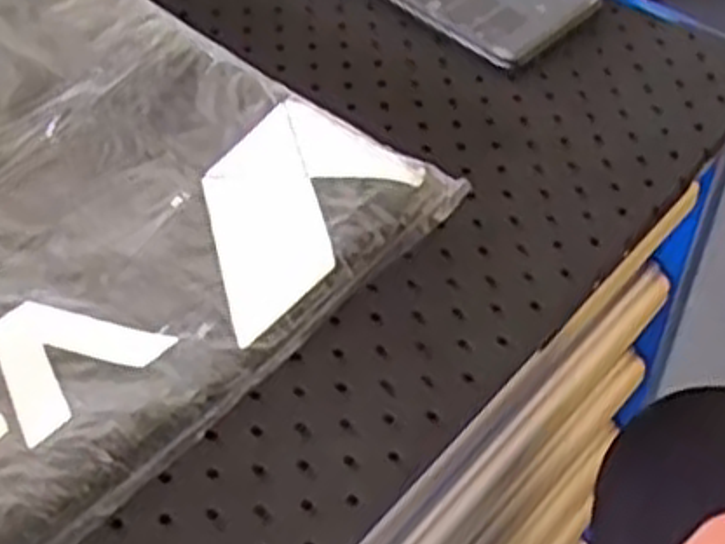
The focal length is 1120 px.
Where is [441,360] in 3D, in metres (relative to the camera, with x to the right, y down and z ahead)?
(0.030, 0.034, 0.426)

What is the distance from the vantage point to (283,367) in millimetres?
424

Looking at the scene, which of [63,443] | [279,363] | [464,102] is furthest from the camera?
[464,102]

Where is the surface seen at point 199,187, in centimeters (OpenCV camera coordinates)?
(-6.8, -3.5, 47.0)

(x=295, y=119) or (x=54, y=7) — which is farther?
(x=54, y=7)

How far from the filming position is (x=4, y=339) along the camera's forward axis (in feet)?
1.379

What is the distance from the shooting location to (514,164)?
0.497 meters

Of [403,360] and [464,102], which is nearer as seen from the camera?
[403,360]

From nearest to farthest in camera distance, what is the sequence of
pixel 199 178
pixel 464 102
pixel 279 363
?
pixel 279 363 → pixel 199 178 → pixel 464 102

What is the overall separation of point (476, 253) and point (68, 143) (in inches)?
7.18

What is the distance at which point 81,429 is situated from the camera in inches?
15.15

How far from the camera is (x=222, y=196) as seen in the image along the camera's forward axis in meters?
0.466

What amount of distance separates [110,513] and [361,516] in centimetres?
8.4

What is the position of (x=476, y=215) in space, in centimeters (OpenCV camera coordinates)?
(4.9, -2.4, 47.5)

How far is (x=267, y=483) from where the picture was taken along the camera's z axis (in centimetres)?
39.3

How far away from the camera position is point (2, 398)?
402 millimetres

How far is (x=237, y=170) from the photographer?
1.547 ft

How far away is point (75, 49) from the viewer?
521 millimetres

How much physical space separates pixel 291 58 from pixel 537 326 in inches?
7.67

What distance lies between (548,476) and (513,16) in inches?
11.04

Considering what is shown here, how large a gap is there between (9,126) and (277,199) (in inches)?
5.06

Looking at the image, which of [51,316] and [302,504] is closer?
[302,504]

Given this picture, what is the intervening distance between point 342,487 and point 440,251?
117mm
